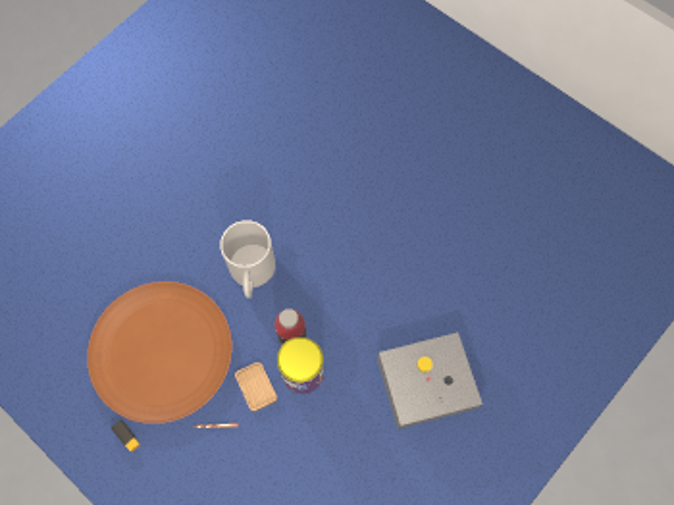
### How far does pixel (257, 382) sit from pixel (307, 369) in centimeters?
14 cm

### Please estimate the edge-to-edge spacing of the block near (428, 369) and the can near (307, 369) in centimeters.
10 cm

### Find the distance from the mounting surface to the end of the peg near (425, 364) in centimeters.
1 cm

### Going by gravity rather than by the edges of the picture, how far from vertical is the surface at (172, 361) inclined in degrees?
90°

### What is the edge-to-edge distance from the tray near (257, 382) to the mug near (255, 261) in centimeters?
11 cm

